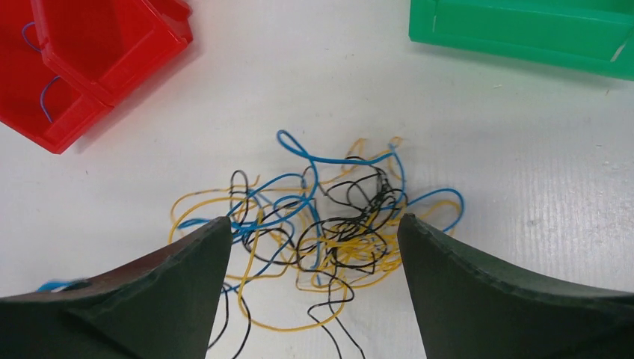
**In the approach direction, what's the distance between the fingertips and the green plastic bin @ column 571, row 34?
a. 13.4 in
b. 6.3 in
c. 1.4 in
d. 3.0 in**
d

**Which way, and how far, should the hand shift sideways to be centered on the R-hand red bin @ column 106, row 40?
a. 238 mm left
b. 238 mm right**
a

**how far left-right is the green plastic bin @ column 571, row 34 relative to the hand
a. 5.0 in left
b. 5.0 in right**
b

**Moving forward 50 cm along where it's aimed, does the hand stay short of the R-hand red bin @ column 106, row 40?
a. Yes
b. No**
b

